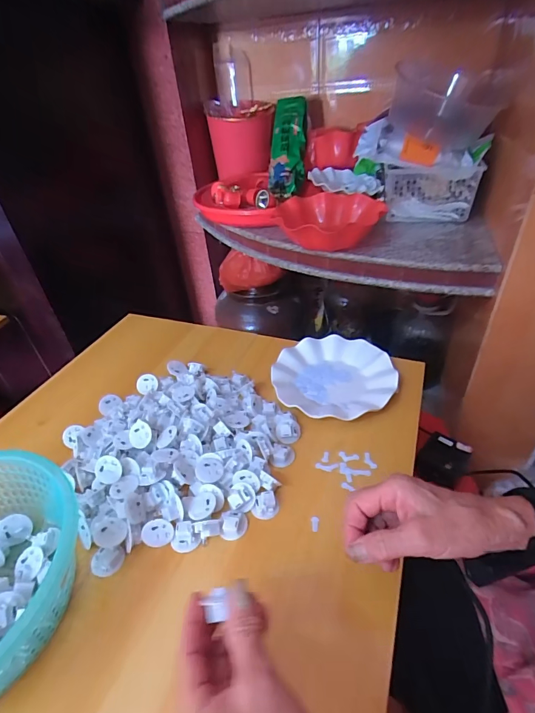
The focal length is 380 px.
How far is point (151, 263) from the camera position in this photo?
1288 millimetres

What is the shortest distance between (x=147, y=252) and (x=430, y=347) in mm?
971

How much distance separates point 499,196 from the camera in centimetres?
78.9

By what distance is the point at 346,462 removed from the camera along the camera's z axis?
479 millimetres

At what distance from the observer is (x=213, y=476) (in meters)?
0.45

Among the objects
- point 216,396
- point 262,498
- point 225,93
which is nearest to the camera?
point 262,498

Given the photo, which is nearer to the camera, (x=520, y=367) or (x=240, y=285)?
(x=520, y=367)

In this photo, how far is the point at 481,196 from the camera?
80.5 centimetres

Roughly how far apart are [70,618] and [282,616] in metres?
0.20

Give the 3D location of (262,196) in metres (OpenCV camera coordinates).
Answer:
(-0.012, -0.388, 0.926)

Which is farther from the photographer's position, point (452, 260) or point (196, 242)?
point (196, 242)

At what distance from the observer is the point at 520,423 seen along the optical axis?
2.689 ft

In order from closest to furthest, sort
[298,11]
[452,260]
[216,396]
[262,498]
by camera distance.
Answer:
[262,498]
[216,396]
[452,260]
[298,11]

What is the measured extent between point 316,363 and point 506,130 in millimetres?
616

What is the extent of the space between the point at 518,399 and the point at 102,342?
0.84 meters

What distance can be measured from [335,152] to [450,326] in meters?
0.57

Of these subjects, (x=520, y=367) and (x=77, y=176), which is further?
(x=77, y=176)

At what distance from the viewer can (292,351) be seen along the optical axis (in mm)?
635

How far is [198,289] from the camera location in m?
1.38

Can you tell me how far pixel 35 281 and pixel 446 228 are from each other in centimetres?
87.8

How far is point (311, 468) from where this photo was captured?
477 mm

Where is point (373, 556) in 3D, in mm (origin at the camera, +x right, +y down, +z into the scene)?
(86, 163, 311)

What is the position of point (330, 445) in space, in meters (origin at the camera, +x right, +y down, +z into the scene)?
(0.083, 0.117, 0.504)
